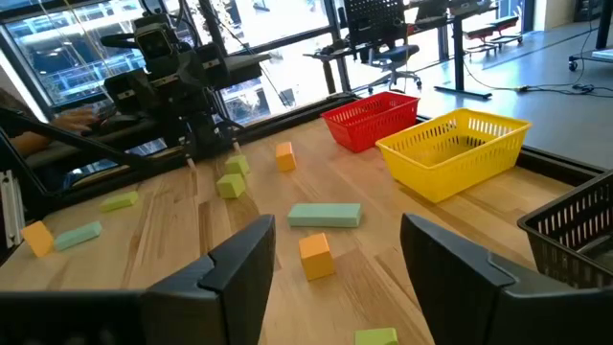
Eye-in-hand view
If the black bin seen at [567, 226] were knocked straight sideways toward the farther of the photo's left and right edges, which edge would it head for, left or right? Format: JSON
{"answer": "left"}
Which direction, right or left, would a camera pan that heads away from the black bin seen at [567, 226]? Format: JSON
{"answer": "left"}
